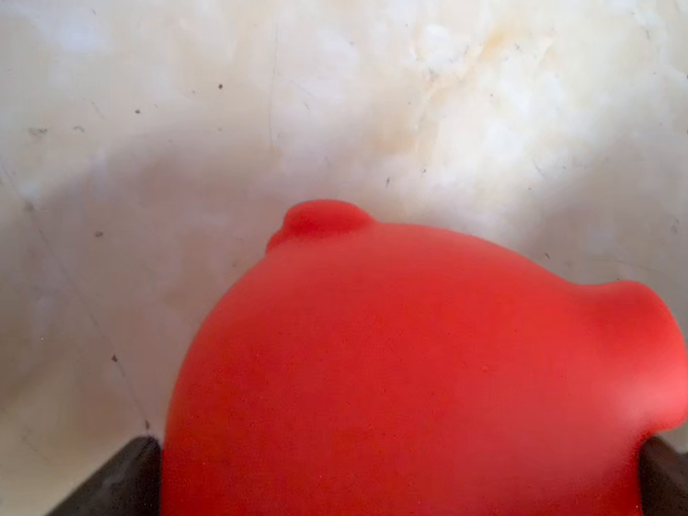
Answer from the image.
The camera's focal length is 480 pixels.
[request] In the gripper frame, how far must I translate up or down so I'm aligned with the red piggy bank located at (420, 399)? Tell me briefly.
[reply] Target offset 1.1 in up.
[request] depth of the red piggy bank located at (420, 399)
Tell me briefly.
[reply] Close to 2.9 in.
